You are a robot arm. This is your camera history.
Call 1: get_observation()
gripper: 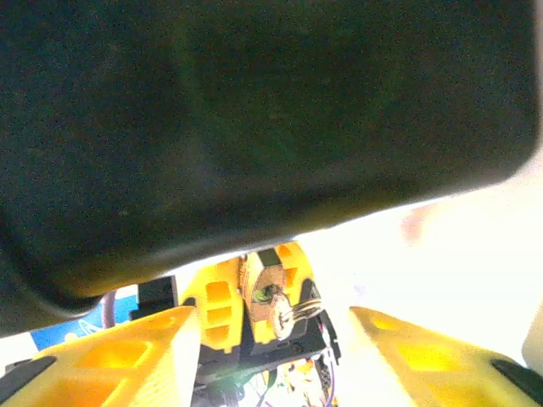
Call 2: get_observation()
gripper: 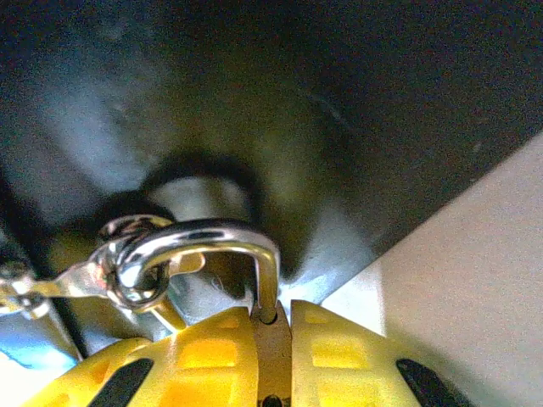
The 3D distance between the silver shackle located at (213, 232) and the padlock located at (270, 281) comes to 0.021 m.
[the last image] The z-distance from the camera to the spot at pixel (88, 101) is 0.052 m.
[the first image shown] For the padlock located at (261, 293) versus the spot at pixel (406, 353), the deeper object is the padlock located at (261, 293).
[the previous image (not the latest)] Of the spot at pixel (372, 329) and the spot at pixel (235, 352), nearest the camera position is the spot at pixel (372, 329).
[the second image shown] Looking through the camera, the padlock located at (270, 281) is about 0.077 m away.
